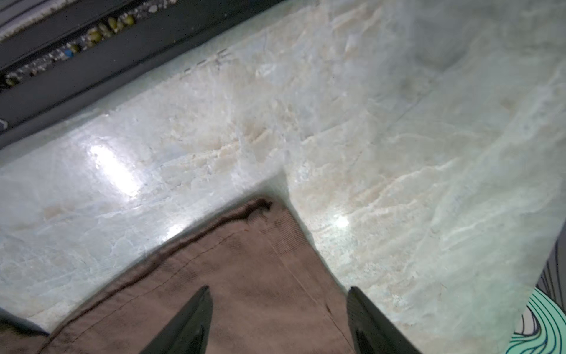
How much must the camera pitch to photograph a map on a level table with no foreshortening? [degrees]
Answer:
29
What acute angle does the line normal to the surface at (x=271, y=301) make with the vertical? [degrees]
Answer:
2
